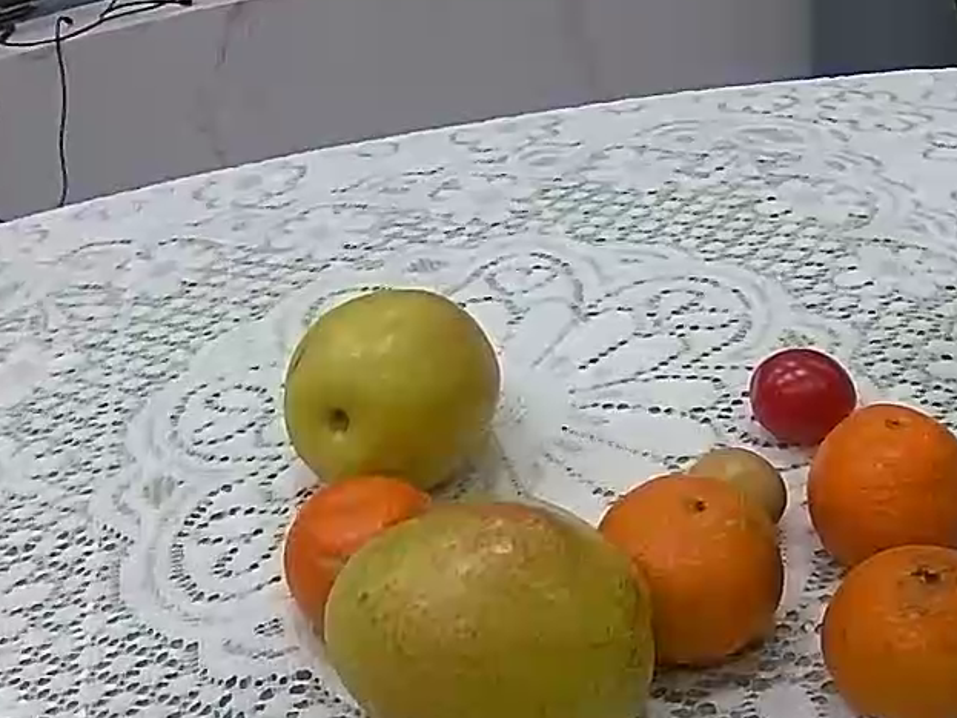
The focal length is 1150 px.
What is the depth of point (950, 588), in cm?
24.3
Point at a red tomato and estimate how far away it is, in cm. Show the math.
Location: (798, 392)
Endpoints: (765, 428), (833, 360)
Span in pixels = √((833 - 765)² + (428 - 360)²) = 96 px
Physical span ≈ 2.9 cm
Distance = focal length · physical span / span in pixels = 1150 · 2.9 / 96 = 34.7 cm
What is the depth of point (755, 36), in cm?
161.5
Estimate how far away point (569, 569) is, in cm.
22.7
